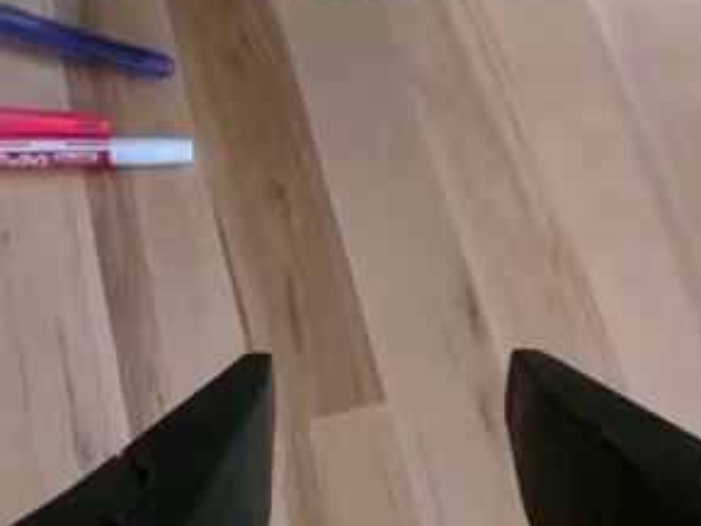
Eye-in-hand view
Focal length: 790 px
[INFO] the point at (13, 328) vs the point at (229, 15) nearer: The point at (13, 328).
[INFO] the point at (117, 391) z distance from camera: 0.27 m.
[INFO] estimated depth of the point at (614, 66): 0.34 m.
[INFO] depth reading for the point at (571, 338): 0.30 m.
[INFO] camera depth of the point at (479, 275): 0.30 m.
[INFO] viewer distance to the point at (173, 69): 0.30 m.
